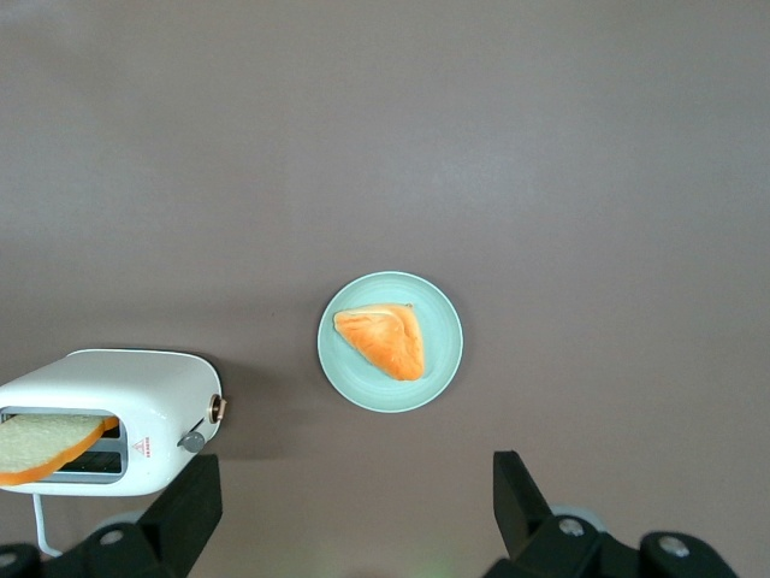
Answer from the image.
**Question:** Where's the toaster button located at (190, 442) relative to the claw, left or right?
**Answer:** left

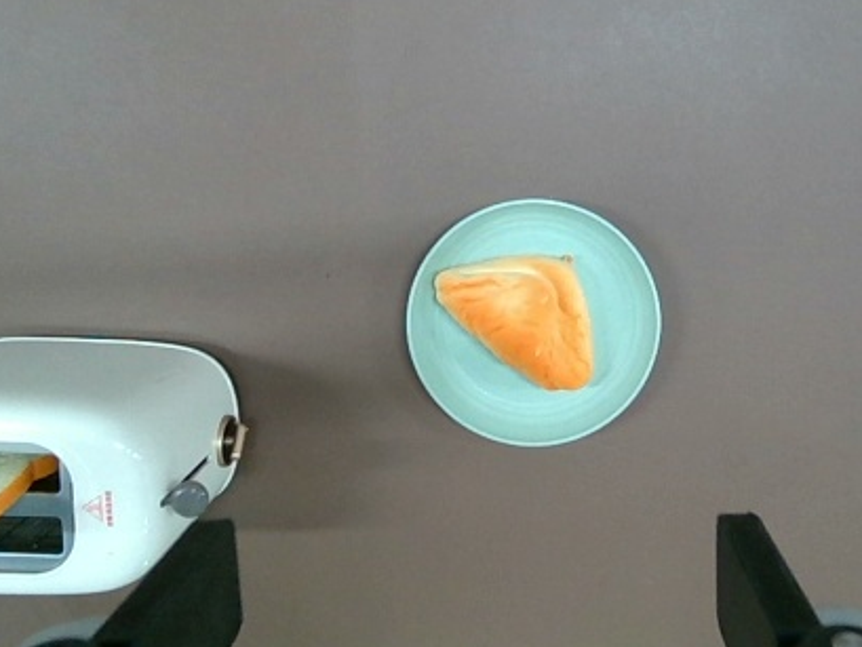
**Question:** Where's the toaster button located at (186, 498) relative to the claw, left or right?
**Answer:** left

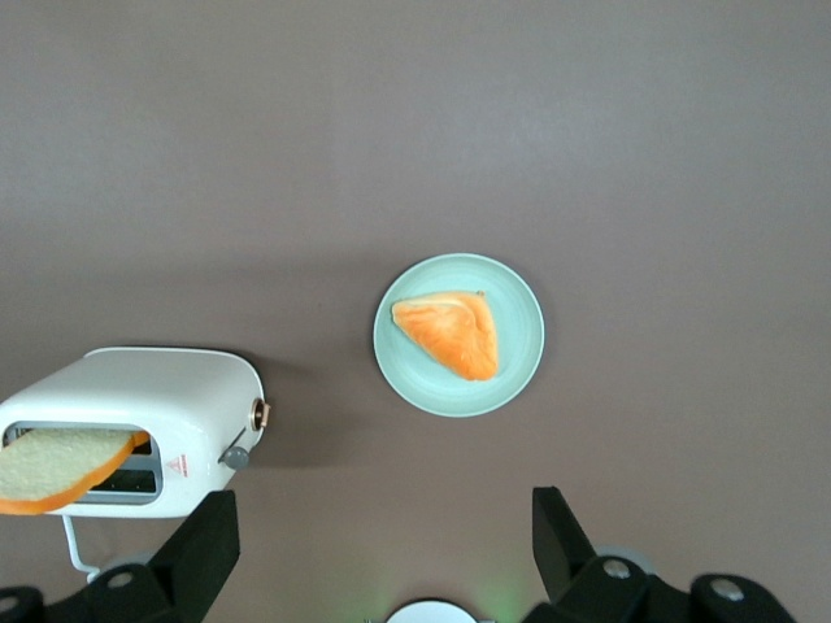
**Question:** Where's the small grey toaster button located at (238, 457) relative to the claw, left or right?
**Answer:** left

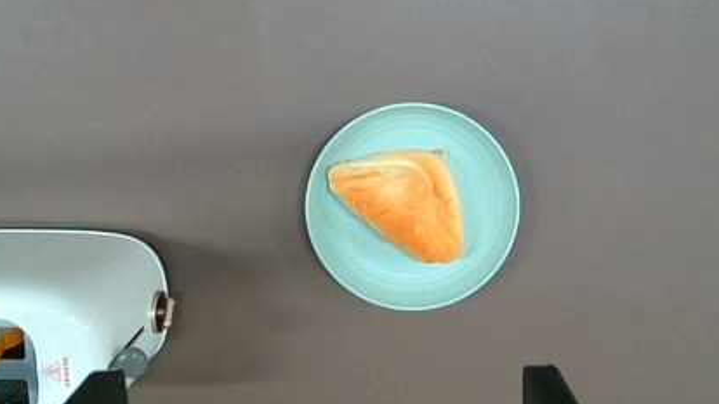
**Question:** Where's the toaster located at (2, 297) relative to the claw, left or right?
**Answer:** left

